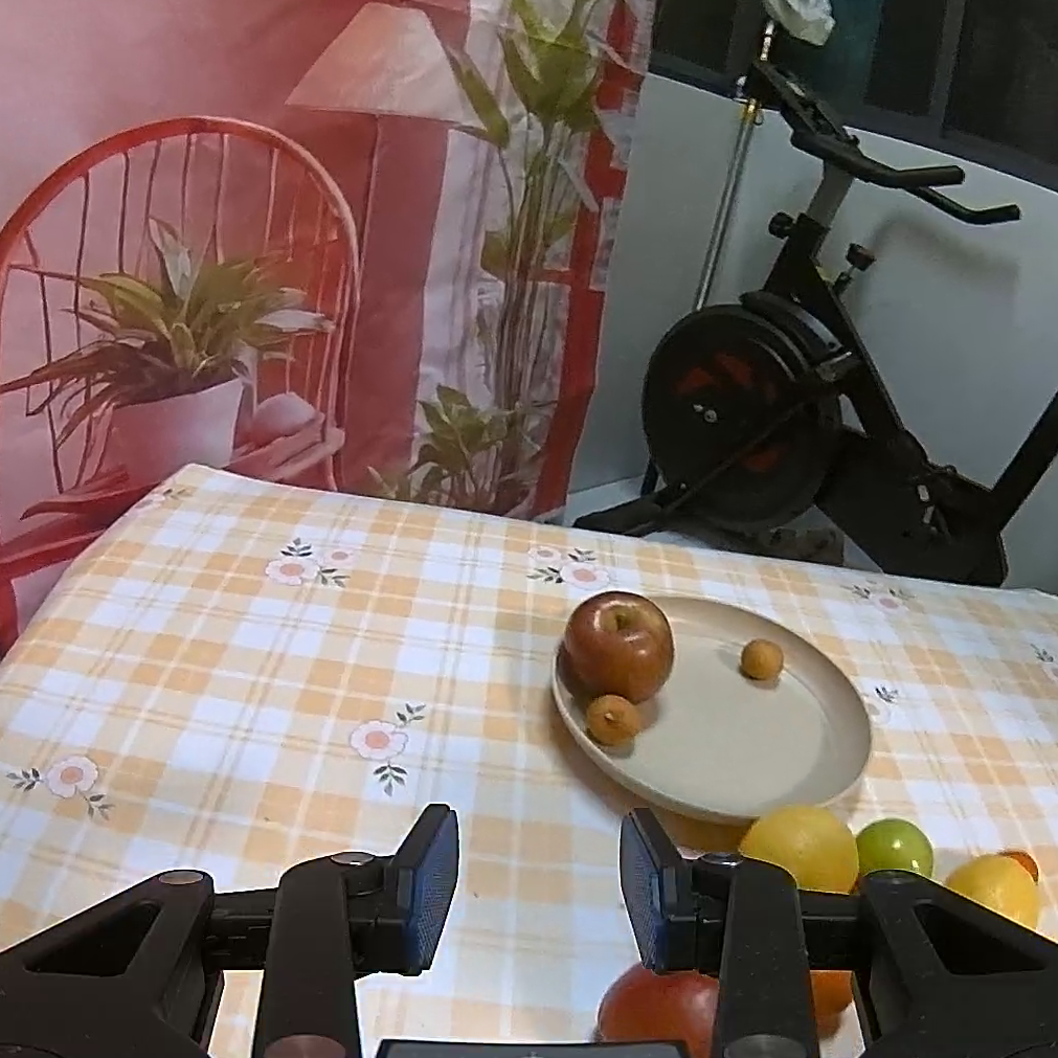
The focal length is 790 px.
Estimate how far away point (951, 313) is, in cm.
134.6
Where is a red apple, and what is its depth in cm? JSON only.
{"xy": [616, 642], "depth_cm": 42.7}
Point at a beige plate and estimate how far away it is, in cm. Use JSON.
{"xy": [727, 750], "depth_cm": 44.1}
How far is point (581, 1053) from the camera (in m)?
0.061
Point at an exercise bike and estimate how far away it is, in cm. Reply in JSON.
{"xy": [750, 433], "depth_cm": 148.9}
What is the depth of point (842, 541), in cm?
161.5
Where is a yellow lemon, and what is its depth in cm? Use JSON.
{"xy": [995, 882], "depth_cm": 31.7}
